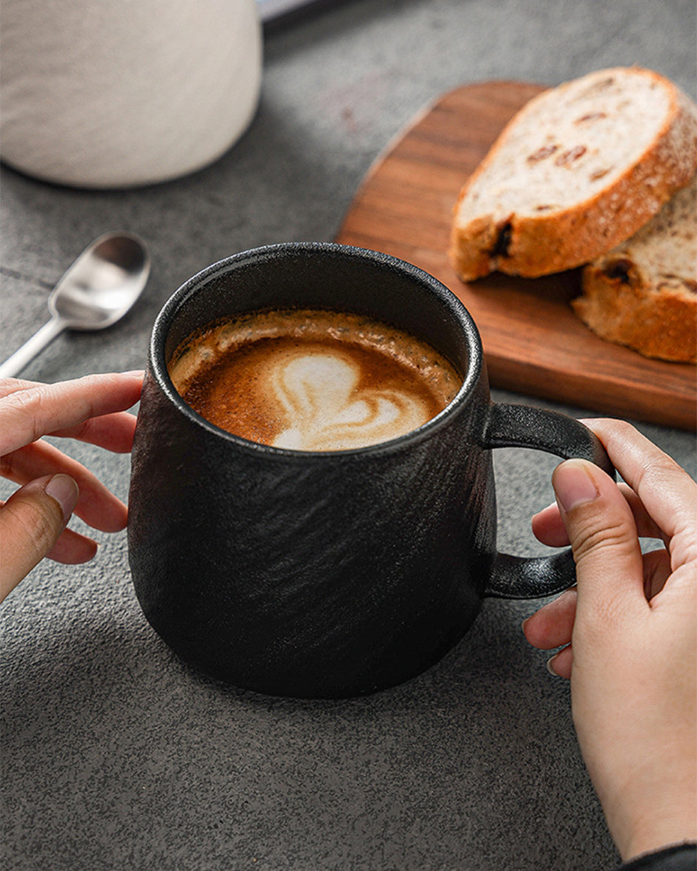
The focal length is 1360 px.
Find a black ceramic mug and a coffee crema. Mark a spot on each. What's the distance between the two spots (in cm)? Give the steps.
Black ceramic mug: pixel (326, 515), depth ≈ 31.8 cm
Coffee crema: pixel (313, 380), depth ≈ 38.6 cm
Offset across the image ≈ 3.5 cm
Depth offset = 38.6 - 31.8 = 6.8 cm
Total distance = √(offset across the image² + depth offset²) = √(3.5² + 6.8²) = 7.6 cm
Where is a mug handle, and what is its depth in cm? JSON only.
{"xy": [552, 442], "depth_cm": 34.1}
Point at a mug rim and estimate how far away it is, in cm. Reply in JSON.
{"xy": [335, 249], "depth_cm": 36.9}
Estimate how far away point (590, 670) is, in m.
0.334
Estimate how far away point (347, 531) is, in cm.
32.1
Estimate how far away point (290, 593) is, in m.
0.329
